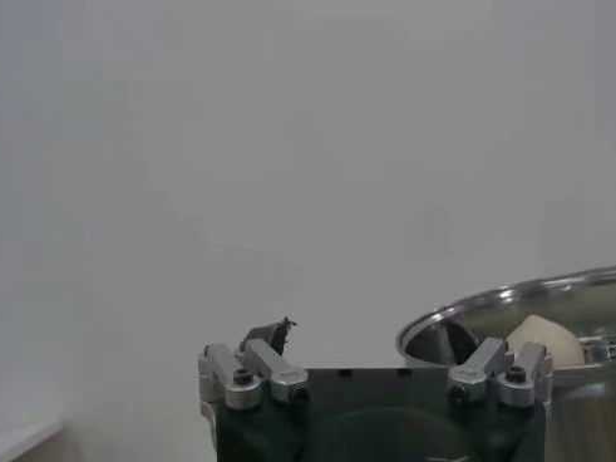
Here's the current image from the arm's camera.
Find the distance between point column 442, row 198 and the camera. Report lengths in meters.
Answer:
0.621
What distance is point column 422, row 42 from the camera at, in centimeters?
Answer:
61.9
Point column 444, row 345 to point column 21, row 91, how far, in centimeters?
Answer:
69.7
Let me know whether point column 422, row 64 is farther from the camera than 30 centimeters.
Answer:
Yep
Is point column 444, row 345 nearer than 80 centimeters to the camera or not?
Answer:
Yep
